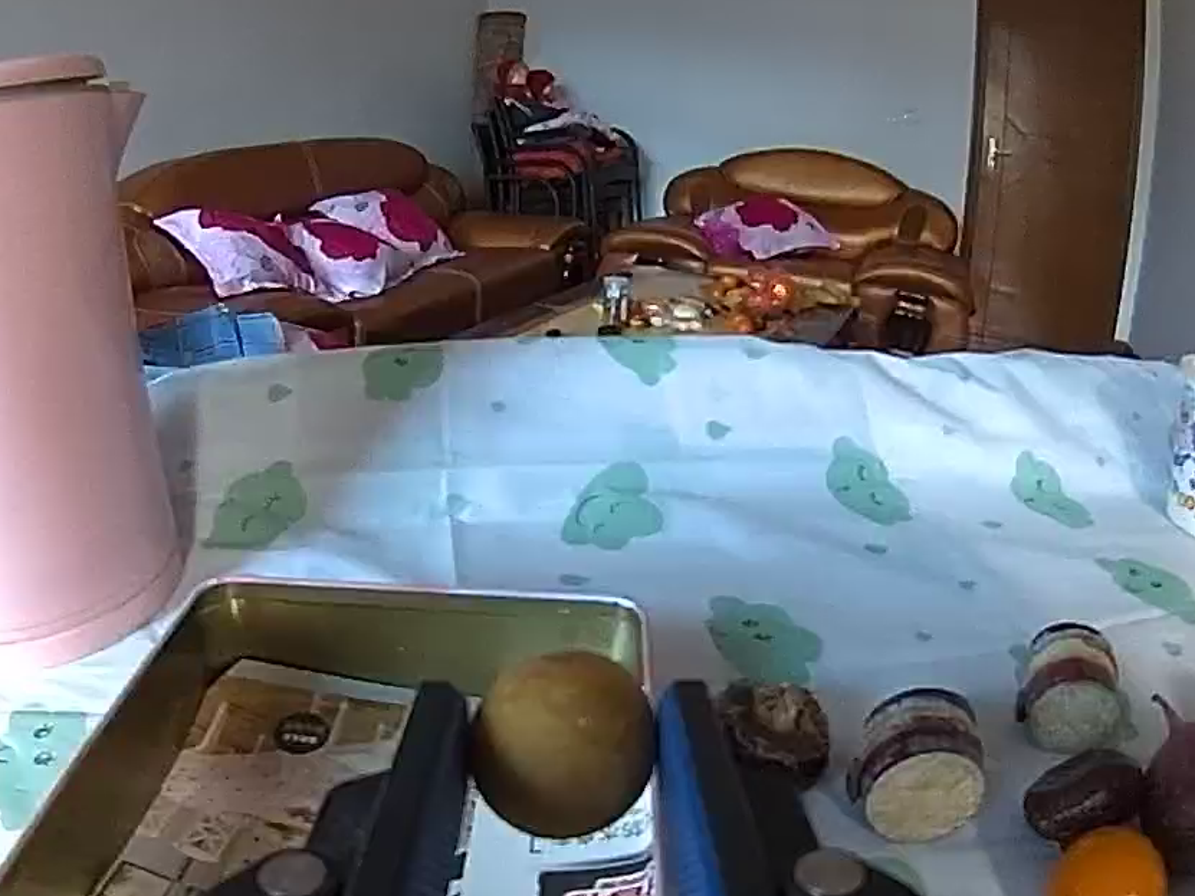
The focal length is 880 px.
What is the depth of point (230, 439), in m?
0.43
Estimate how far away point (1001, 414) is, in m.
0.49
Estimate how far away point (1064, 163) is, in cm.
361.0
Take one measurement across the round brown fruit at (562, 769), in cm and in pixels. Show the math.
Actual span ~ 2.6 cm
Endpoints: (562, 650), (562, 839)
Apparent span = 839 - 650 = 189 px
